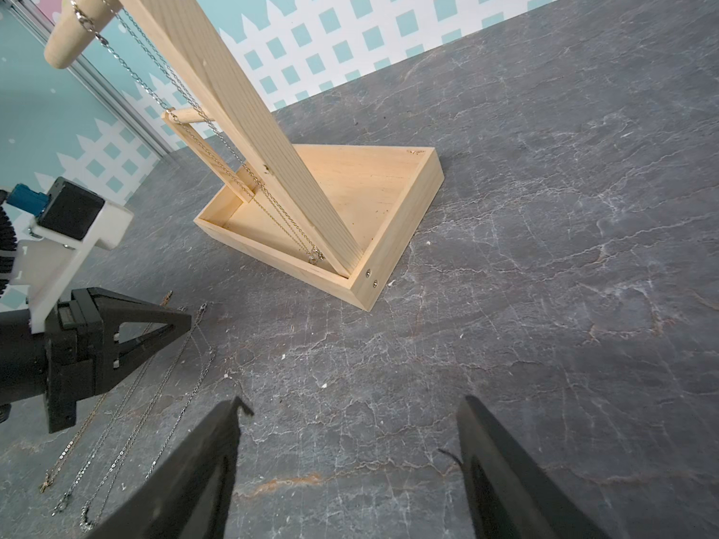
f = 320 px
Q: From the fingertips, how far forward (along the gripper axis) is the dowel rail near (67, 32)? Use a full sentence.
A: Counting only the direction the gripper points, the dowel rail near (67, 32) is ahead of the jaw tips by 175 mm.
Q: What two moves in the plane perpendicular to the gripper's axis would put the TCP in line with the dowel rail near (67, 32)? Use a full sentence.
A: The alignment correction needed for the dowel rail near (67, 32) in the gripper's own frame is 181 mm to the left and 110 mm up.
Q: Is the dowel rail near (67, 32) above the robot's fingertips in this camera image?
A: Yes.
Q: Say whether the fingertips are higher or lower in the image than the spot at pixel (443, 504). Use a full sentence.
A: The fingertips are higher in the image.
